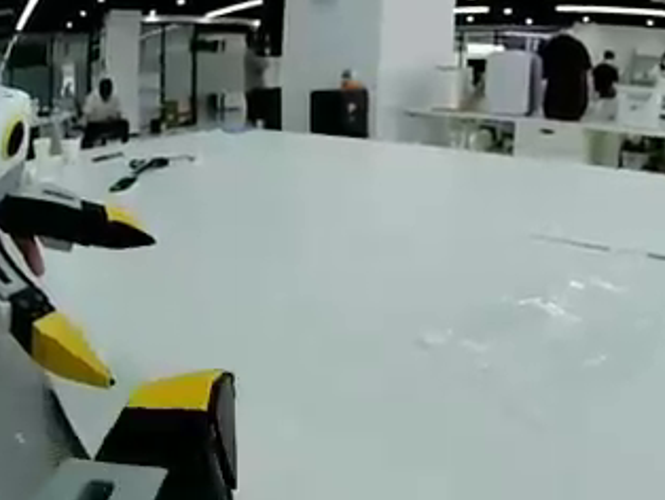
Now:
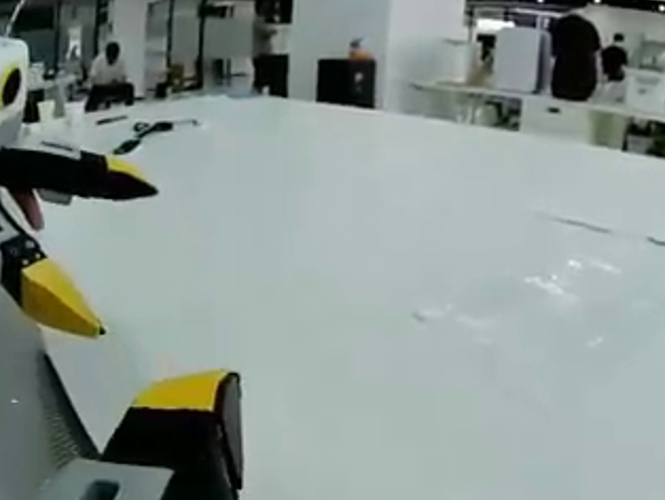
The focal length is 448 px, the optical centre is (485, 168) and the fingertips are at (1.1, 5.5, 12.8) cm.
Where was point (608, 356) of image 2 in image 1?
[611, 374]
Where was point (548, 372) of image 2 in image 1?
[552, 391]
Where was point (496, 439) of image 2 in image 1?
[502, 459]
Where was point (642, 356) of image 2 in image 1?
[646, 371]
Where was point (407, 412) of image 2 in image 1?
[411, 435]
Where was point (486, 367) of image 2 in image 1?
[486, 388]
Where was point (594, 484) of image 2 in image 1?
[600, 497]
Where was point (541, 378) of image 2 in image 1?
[545, 397]
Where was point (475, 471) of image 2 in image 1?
[481, 490]
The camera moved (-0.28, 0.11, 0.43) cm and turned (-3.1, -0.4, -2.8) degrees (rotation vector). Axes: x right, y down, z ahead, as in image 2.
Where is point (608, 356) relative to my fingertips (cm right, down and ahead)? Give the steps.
Same point in image 1: (611, 374)
Lens distortion: too large to triangulate
Depth ≈ 32.3 cm
Right of the camera ≈ 9.8 cm
Down from the camera ≈ 14.9 cm
From the fingertips = (right, down, depth) - fingertips = (9.8, 14.9, 32.3) - (1.1, 5.5, 12.8) = (8.7, 9.4, 19.5) cm
If I closed now, would that point be between the fingertips? no
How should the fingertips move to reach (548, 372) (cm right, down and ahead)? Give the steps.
Same point in image 1: (552, 391)
Lens distortion: too large to triangulate
Depth ≈ 30.1 cm
Right of the camera ≈ 4.6 cm
Down from the camera ≈ 14.9 cm
From the fingertips = (right, down, depth) - fingertips = (4.6, 14.9, 30.1) - (1.1, 5.5, 12.8) = (3.5, 9.4, 17.3) cm
If I closed now, would that point be between the fingertips? no
